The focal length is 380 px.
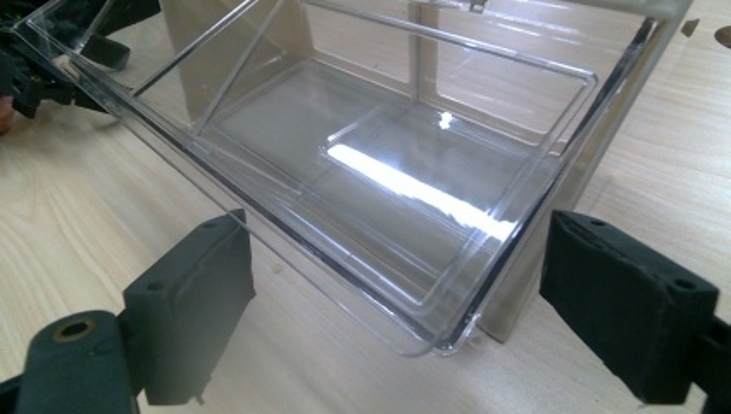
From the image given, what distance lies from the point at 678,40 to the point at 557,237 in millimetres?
333

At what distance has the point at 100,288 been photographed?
209mm

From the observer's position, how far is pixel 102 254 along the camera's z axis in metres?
0.226

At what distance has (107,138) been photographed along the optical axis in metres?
0.304

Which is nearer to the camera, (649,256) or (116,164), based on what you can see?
(649,256)

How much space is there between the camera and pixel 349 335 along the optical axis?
17.6 cm

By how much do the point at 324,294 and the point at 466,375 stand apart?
0.075 meters

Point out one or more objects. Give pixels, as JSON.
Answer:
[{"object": "clear drawer", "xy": [362, 199]}]

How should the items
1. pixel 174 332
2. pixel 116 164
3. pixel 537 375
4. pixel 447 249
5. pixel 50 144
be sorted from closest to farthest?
pixel 174 332
pixel 537 375
pixel 447 249
pixel 116 164
pixel 50 144

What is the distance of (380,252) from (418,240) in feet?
0.071

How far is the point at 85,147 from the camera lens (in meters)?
0.300

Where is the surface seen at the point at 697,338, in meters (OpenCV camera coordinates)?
(0.058, 0.023, 0.065)

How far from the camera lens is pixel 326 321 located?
0.596ft

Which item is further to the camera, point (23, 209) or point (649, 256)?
point (23, 209)

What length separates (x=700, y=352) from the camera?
0.212ft

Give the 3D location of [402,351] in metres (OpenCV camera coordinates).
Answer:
(0.016, 0.061, 0.159)

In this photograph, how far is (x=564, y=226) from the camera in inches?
3.45

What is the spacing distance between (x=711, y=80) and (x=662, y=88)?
34 mm
